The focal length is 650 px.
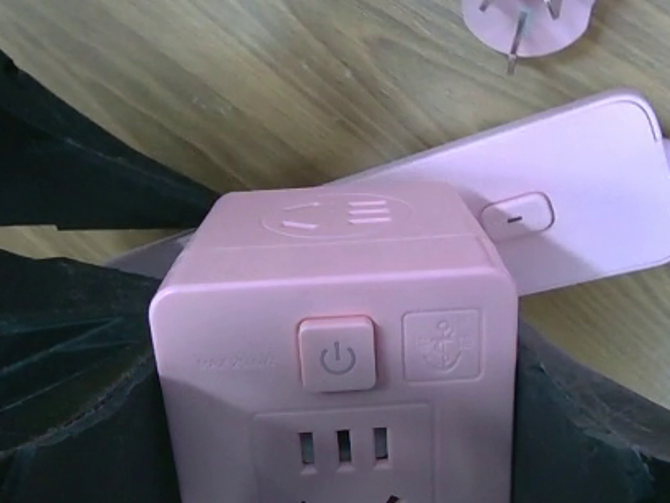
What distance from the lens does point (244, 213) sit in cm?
13.9

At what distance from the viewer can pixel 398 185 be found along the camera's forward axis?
155mm

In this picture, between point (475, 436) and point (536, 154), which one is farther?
point (536, 154)

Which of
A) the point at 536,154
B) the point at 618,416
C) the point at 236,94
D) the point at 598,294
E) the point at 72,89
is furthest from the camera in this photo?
the point at 72,89

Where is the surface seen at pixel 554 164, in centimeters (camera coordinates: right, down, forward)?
(5.5, -2.2, 15.9)

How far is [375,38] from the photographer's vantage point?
0.649ft

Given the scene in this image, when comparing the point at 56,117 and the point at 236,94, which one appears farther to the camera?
the point at 236,94

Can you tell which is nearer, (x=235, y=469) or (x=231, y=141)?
(x=235, y=469)

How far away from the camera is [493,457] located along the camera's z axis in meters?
0.109

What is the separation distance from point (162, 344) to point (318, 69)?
0.424ft

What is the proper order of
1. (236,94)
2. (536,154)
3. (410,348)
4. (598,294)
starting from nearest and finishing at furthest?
(410,348), (536,154), (598,294), (236,94)

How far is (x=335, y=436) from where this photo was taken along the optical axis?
108 millimetres

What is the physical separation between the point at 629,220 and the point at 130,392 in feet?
0.397

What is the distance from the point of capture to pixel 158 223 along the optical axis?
220 mm

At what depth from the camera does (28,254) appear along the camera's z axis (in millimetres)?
289

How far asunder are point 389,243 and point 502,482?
0.046 meters

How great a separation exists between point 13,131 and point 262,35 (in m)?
0.085

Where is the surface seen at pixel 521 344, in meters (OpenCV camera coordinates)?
(0.033, 0.017, 0.114)

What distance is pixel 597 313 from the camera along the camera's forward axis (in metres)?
0.188

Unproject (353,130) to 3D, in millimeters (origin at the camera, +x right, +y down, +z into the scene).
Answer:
(6, -39, 209)

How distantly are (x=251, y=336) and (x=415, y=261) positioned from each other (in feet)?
0.095

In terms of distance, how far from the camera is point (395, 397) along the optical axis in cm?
10.6

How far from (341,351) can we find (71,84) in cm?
20.3
